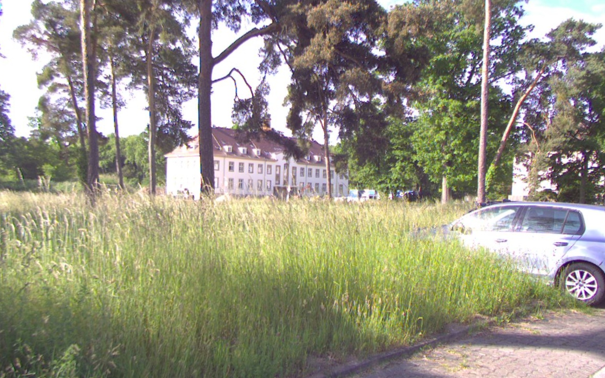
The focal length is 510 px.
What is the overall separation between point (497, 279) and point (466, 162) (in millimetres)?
53867

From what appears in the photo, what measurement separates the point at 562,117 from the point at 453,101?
10477mm

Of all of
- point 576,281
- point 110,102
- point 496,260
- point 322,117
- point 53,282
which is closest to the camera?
point 53,282

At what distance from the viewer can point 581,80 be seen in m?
50.3

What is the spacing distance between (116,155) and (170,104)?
10017 millimetres

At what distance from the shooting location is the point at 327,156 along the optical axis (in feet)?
215

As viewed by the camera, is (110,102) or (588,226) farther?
(110,102)

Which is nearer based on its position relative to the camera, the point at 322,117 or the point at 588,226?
the point at 588,226

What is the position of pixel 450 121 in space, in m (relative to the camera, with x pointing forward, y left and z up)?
(54.09, -15.17, 6.65)

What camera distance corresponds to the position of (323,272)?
4.85 meters

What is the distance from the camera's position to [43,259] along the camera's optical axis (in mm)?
3894

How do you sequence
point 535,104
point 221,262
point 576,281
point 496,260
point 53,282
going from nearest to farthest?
point 53,282 < point 221,262 < point 496,260 < point 576,281 < point 535,104

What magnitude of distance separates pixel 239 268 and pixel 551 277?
16.8ft

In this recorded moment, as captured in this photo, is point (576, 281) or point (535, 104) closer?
point (576, 281)

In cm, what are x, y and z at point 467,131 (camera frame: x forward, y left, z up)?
(5565, -1743, 582)

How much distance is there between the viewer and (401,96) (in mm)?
10919

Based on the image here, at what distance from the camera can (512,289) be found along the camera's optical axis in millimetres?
6539

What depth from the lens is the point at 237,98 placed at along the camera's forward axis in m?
14.9

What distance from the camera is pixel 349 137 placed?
14.0 metres

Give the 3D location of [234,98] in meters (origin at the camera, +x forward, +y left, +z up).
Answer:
(14.87, 2.00, 2.50)

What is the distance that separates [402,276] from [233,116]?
33.2 feet

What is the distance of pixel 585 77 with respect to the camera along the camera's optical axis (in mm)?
50489

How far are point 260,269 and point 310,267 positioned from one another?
68 centimetres
